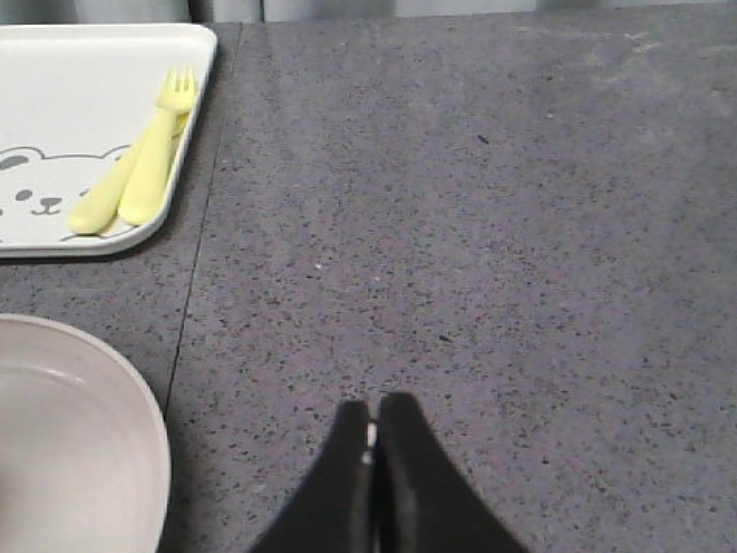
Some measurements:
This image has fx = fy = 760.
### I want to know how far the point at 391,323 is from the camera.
About 36.4 cm.

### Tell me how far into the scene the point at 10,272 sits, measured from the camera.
About 39.8 cm.

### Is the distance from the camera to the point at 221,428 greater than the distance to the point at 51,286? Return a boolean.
False

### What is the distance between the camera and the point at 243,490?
About 30.1 cm.

